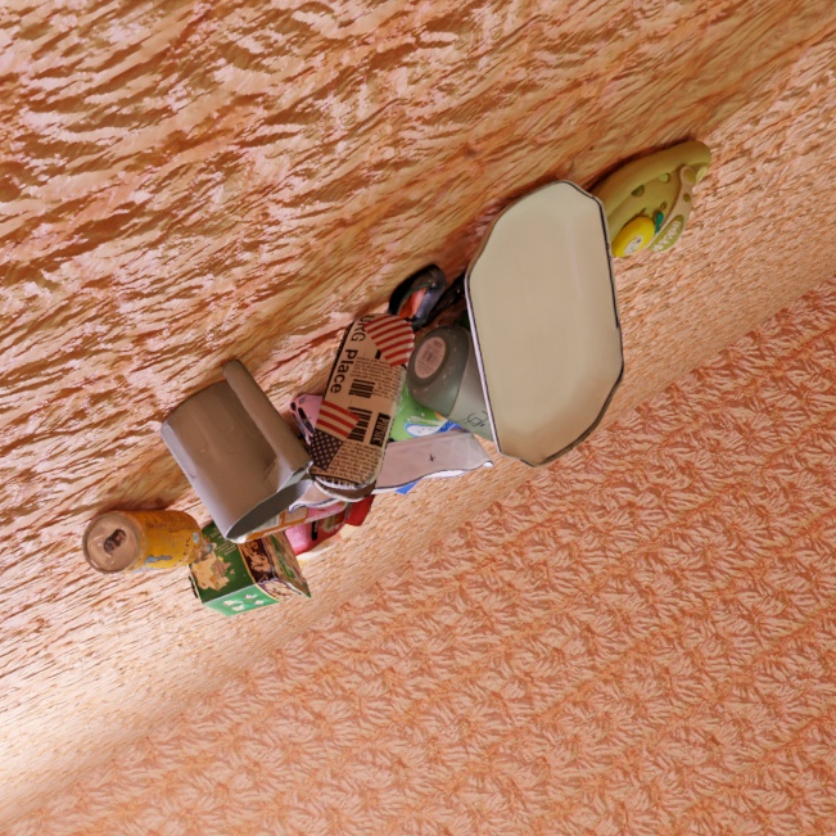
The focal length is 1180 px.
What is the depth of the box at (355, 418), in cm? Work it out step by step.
Edge pixels: (386, 314), (334, 495)
True size: about 15.5 cm
Size in pixels = sqrt((386 - 334)^2 + (495 - 314)^2) = 188 px
Distance from the camera = focal length * true size / size in pixels = 1180 * 15.5 / 188 = 97.3 cm
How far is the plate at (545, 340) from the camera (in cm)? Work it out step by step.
Edge pixels: (526, 194), (563, 453)
True size: about 23.2 cm
Size in pixels = sqrt((563 - 526)^2 + (453 - 194)^2) = 262 px
Distance from the camera = focal length * true size / size in pixels = 1180 * 23.2 / 262 = 104.5 cm
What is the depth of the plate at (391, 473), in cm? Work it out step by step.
Edge pixels: (297, 500), (485, 449)
True size: about 19.3 cm
Size in pixels = sqrt((485 - 297)^2 + (500 - 449)^2) = 195 px
Distance from the camera = focal length * true size / size in pixels = 1180 * 19.3 / 195 = 116.8 cm
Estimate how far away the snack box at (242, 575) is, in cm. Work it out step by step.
Edge pixels: (191, 584), (308, 585)
True size: about 13.5 cm
Size in pixels = sqrt((308 - 191)^2 + (585 - 584)^2) = 117 px
Distance from the camera = focal length * true size / size in pixels = 1180 * 13.5 / 117 = 136.2 cm
